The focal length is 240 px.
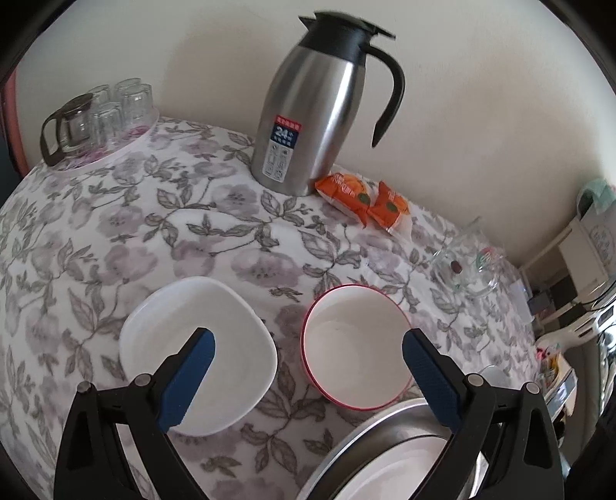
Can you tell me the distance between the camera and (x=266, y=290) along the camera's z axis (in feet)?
0.827

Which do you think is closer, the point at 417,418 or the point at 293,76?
the point at 417,418

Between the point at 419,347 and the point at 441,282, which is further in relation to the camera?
the point at 441,282

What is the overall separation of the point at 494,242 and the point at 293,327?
2.041 feet

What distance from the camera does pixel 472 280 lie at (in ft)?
1.034

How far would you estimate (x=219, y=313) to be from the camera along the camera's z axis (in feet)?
0.619

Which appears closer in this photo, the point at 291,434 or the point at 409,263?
the point at 291,434

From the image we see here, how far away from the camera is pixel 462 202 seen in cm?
45.7

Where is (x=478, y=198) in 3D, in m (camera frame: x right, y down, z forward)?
(0.406, -0.157, 0.436)

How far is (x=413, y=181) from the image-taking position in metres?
0.449

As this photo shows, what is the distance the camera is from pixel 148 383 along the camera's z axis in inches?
2.42

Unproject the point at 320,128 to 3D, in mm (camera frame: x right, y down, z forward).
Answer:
(16, -170, 261)

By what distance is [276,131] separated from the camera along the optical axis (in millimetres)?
265

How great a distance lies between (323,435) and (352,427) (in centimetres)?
3.3

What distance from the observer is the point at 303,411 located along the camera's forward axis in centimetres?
19.7

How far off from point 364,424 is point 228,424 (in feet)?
0.325

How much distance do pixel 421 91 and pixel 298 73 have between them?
0.247m

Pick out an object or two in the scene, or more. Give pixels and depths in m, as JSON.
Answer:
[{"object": "floral-clothed desk", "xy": [238, 215], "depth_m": 0.296}]
